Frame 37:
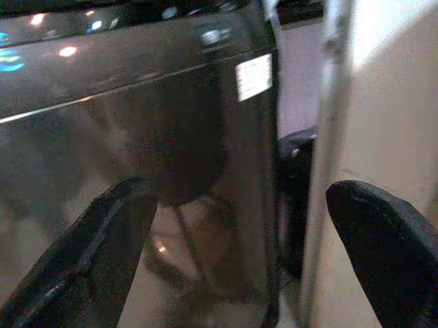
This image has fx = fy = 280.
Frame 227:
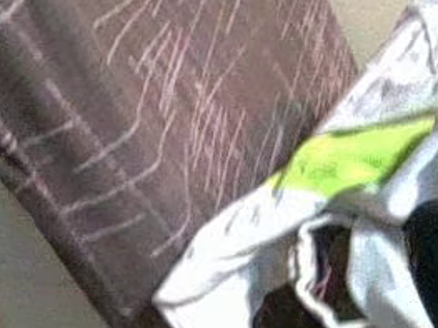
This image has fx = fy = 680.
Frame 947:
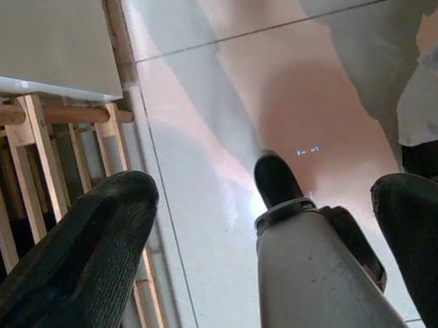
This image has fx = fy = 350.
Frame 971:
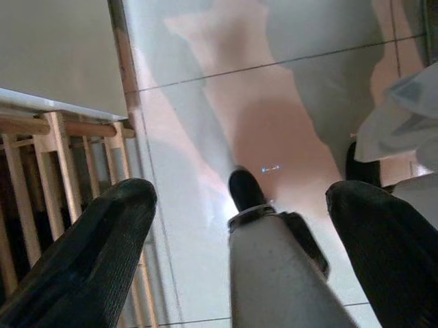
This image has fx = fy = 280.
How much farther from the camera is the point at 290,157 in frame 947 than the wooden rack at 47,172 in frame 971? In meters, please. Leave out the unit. 0.270
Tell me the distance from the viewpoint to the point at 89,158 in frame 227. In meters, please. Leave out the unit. 0.256
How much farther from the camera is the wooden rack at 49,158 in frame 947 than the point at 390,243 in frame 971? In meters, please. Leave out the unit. 0.318
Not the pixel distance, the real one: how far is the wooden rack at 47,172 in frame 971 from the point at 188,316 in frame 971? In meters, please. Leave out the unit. 0.504
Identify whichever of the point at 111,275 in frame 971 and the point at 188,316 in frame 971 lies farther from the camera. point at 188,316 in frame 971
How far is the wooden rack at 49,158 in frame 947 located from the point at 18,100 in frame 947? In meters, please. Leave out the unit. 0.068
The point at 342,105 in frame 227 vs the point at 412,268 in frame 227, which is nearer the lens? point at 412,268 in frame 227
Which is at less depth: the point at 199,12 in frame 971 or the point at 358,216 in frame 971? point at 358,216 in frame 971
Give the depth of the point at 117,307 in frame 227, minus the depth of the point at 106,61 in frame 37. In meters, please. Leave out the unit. 0.039
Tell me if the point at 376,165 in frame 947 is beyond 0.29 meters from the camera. yep
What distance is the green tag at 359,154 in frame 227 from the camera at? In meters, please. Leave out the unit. 0.260
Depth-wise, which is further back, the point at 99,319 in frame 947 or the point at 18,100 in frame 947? point at 18,100 in frame 947
